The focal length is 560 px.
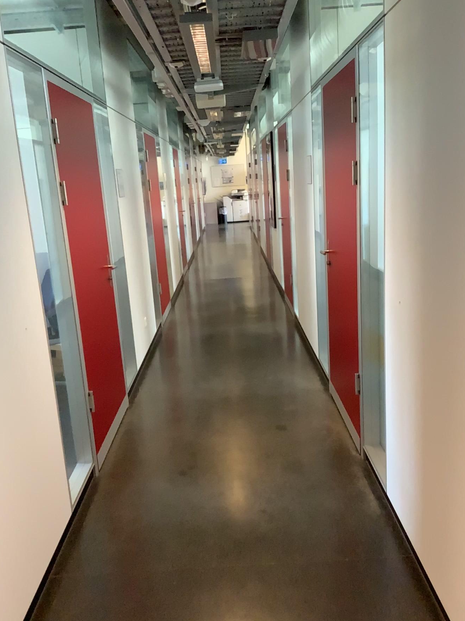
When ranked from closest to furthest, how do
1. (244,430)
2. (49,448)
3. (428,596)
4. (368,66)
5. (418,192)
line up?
(418,192) < (428,596) < (49,448) < (368,66) < (244,430)

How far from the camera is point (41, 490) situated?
2282mm

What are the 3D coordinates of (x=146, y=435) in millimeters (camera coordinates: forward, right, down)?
(3598, -551, 803)

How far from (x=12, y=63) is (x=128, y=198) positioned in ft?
6.67

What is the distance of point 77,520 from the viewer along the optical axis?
108 inches

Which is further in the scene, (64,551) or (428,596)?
(64,551)

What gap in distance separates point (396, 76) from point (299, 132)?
2.55m

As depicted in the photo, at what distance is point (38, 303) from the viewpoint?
2.40 metres

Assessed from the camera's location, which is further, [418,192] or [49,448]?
[49,448]

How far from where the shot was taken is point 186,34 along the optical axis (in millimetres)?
2829

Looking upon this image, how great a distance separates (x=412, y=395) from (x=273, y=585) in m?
0.93

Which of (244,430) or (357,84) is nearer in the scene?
(357,84)

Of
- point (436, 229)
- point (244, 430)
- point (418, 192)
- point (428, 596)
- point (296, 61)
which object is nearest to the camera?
point (436, 229)

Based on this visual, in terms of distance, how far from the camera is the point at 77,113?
10.6ft

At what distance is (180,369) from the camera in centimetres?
487

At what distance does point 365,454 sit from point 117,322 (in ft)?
6.38

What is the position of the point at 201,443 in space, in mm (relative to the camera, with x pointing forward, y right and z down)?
(3449, -188, 817)

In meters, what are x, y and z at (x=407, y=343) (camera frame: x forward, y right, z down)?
(2.16, 0.67, 0.13)

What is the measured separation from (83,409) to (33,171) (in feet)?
4.09

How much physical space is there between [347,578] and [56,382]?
5.24 feet

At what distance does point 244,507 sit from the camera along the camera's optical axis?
2.75 m

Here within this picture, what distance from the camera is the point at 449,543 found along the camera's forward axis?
182 centimetres

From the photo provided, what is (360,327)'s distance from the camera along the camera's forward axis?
120 inches
